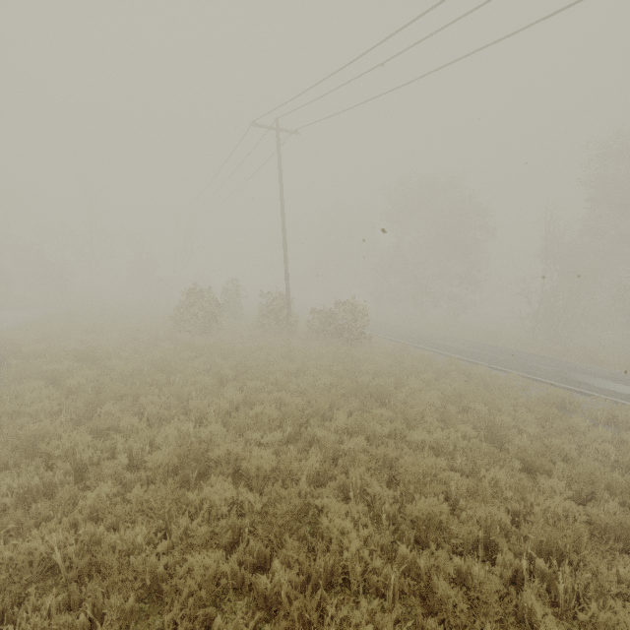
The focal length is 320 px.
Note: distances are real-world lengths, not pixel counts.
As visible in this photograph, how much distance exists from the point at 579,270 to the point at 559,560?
2513cm

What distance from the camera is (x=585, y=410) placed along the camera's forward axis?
10.8 m

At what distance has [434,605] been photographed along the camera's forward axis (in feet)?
12.3

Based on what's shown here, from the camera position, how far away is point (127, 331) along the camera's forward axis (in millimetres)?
15820

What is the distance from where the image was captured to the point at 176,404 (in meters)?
8.20

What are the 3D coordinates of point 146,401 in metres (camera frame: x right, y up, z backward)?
(-4.12, -2.10, -7.70)

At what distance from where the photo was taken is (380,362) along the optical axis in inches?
561

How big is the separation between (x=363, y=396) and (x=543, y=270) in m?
23.7

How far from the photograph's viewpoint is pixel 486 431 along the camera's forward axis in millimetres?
7891

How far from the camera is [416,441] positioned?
23.2ft

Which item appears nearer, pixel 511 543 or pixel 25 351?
pixel 511 543

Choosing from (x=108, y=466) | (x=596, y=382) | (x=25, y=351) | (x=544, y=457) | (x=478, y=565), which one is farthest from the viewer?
(x=596, y=382)

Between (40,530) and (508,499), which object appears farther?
(508,499)

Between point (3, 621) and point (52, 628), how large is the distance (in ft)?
2.33

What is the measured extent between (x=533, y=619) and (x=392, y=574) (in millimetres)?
1544

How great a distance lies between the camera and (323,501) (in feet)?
16.0

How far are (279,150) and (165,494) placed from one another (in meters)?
17.3

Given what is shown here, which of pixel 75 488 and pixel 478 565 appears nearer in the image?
pixel 478 565

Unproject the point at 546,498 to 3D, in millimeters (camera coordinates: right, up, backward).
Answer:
(4013, -3178, -5453)

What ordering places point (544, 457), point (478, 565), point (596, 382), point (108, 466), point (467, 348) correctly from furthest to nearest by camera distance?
1. point (467, 348)
2. point (596, 382)
3. point (544, 457)
4. point (108, 466)
5. point (478, 565)

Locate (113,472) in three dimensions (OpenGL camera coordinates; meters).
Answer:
(-3.34, -2.62, -5.22)

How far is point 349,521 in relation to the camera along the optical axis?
446cm
